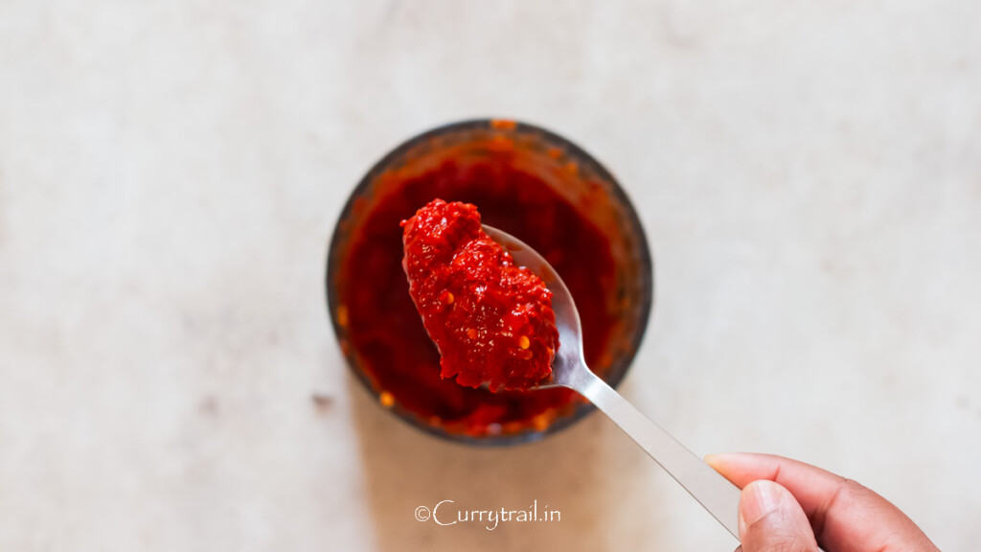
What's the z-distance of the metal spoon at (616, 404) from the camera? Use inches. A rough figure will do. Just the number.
12
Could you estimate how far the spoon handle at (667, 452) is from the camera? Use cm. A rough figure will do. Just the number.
30
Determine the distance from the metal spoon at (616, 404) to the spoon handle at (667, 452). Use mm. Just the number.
19
